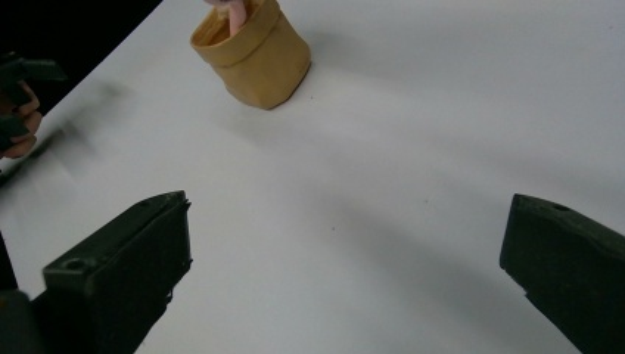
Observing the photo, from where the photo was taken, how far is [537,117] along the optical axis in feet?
0.636

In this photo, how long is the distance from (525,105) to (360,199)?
0.393 ft

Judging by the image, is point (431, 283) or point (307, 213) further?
point (307, 213)

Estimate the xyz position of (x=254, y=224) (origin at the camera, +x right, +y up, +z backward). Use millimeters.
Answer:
(-43, -36, -239)

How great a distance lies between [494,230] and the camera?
17.2 centimetres

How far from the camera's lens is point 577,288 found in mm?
70

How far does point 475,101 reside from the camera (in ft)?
0.711

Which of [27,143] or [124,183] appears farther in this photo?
[27,143]

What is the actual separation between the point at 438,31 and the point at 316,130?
5.14 inches

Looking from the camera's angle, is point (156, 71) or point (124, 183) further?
point (156, 71)

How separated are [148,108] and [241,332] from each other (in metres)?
0.311

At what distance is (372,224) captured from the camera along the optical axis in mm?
202

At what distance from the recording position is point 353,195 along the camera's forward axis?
0.218 meters

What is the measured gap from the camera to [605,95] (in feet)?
0.606

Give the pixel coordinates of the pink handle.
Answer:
(235,14)

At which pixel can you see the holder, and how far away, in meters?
(252, 52), 0.250 meters

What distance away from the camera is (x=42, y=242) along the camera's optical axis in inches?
13.37

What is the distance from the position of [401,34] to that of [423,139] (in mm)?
116

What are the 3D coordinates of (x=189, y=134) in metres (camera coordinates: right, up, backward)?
(-0.127, 0.043, -0.332)
